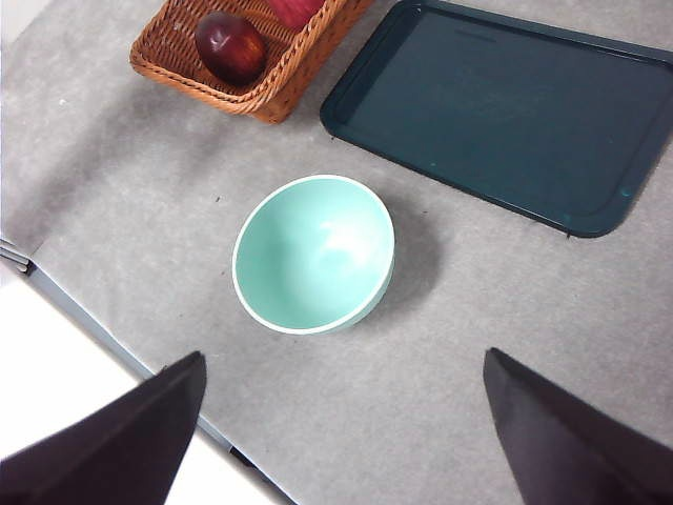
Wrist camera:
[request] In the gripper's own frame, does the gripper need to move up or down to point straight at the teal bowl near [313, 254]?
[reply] down
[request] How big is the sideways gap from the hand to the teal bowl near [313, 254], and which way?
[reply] 2.6 cm left
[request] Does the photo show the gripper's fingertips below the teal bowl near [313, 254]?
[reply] yes
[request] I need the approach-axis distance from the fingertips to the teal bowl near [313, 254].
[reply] 25.6 cm
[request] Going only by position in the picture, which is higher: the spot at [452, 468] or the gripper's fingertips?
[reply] the gripper's fingertips
